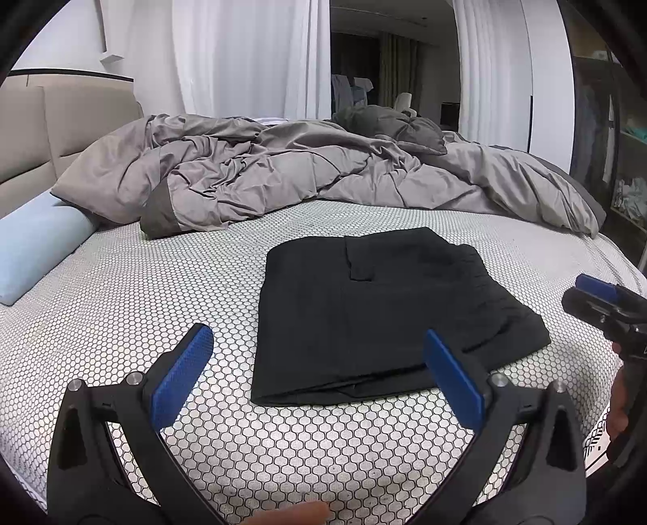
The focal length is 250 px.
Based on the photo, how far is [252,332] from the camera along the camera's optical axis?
0.975 ft

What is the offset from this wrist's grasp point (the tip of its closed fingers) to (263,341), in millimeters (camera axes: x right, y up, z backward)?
(-59, -51, -120)

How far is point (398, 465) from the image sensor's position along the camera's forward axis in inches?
5.93

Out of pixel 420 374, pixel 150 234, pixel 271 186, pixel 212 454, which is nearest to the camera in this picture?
pixel 212 454

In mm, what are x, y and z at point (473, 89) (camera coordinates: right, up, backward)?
(1746, 1930, -1941)

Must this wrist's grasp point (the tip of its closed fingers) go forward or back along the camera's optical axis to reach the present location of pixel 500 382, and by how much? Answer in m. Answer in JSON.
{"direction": "back", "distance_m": 0.070}

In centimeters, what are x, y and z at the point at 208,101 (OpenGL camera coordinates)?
(-88.0, 124.6, -156.0)

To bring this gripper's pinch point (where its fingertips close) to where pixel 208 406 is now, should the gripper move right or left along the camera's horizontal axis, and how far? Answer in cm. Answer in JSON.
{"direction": "left", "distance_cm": 10.6}

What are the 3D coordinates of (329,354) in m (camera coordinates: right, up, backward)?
(0.010, -0.093, -0.232)

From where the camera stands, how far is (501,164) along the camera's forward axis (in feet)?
2.257

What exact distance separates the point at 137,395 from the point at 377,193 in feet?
2.709

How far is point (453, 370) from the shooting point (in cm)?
7.8

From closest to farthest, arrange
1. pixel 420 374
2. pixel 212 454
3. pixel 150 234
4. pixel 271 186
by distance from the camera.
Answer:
pixel 212 454 → pixel 420 374 → pixel 150 234 → pixel 271 186

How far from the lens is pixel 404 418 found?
194 mm

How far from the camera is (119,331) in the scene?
0.841ft

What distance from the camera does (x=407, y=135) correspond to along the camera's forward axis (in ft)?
2.828

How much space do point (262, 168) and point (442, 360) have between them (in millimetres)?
783

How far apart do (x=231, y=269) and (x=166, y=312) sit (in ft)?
0.492

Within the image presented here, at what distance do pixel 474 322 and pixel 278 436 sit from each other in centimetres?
25.5

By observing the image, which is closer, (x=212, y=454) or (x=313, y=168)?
(x=212, y=454)

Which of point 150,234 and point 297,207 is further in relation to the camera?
point 297,207

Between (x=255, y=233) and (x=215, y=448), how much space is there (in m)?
0.491

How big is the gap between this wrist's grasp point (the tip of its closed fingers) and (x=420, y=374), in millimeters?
160

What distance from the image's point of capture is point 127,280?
36.4cm

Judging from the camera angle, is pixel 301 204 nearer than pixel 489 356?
No

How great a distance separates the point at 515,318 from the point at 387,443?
233 mm

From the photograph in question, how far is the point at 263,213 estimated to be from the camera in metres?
0.683
